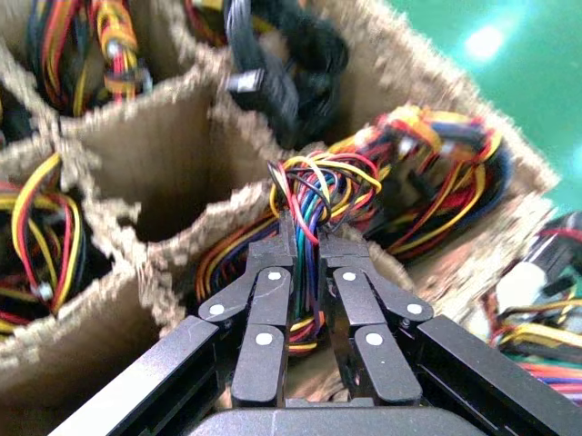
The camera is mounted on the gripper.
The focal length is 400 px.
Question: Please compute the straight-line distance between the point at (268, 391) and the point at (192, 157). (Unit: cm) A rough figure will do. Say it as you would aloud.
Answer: twenty-one centimetres

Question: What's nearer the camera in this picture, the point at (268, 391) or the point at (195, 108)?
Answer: the point at (268, 391)

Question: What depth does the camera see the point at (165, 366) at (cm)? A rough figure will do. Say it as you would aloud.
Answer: eight centimetres

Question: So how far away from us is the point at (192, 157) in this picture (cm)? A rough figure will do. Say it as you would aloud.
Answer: twenty-six centimetres

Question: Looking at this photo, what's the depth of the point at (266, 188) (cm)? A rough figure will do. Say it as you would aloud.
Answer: twenty centimetres

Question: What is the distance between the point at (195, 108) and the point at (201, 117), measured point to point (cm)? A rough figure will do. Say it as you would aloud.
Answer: one centimetre

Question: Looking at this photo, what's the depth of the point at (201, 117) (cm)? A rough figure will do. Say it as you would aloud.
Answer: twenty-three centimetres

